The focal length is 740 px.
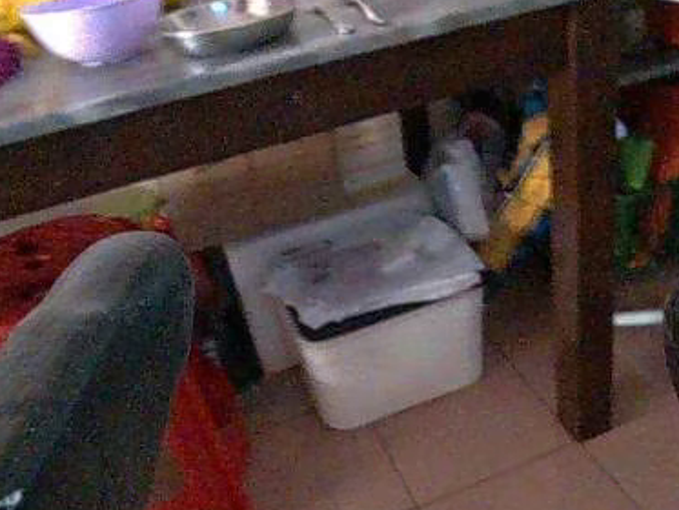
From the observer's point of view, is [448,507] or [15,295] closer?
[15,295]

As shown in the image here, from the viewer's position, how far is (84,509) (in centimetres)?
6.9

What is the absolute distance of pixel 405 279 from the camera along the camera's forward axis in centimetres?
110.6

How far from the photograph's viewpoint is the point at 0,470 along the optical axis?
0.199 feet

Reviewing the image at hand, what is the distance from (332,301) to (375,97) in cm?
43.2

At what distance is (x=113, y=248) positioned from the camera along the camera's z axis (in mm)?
94

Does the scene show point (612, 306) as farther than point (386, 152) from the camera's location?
No

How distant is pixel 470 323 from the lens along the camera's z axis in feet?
3.783

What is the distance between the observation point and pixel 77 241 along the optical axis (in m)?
0.949

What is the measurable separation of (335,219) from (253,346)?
0.911 feet

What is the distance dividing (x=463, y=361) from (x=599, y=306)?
284mm

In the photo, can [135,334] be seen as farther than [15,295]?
No

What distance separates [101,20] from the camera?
0.697 m

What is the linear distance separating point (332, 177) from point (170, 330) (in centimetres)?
115.3

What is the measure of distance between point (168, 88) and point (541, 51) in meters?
0.394

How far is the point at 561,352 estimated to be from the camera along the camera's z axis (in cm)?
105.3

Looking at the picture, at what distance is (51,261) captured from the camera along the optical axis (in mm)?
922

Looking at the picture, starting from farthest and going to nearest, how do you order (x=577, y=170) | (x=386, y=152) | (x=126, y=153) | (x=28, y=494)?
(x=386, y=152) → (x=577, y=170) → (x=126, y=153) → (x=28, y=494)

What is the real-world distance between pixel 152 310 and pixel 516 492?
1.045m

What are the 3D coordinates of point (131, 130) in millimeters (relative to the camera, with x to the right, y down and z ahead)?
(-182, -109, 650)

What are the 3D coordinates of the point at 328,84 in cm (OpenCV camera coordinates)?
(-1.1, -16.2, 69.8)

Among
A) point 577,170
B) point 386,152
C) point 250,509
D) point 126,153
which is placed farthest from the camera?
point 386,152

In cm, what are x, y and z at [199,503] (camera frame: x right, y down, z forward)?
(-18.3, 32.6, 97.8)
